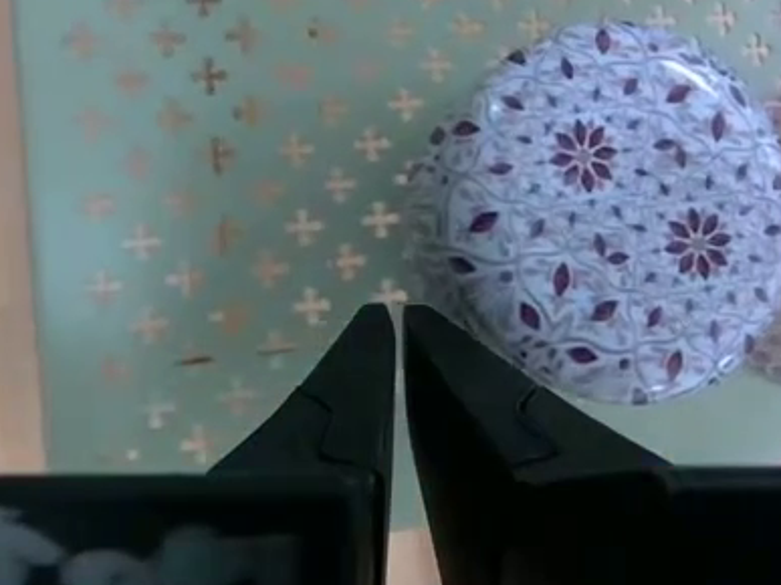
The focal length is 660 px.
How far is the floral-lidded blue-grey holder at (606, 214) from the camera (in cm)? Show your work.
Actual size ~ 6.0 cm
Edges: (471, 107), (770, 324)
Size in the image = sqrt((770 - 471)**2 + (324 - 107)**2) = 369 px
Depth = focal length * actual size / size in the image = 660 * 6.0 / 369 = 10.7 cm
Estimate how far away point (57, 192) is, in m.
0.12
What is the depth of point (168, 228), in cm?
12.8
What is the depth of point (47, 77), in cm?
12.6
